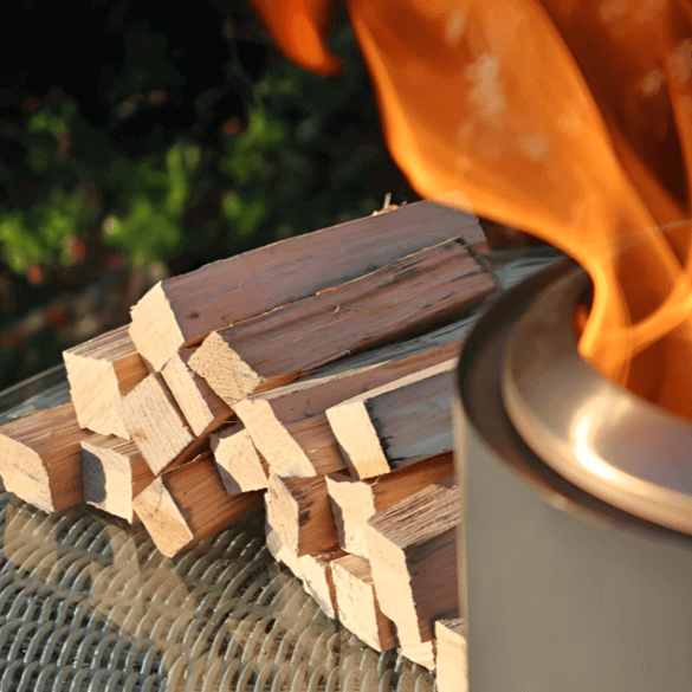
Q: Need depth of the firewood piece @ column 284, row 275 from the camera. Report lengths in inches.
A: 16.6
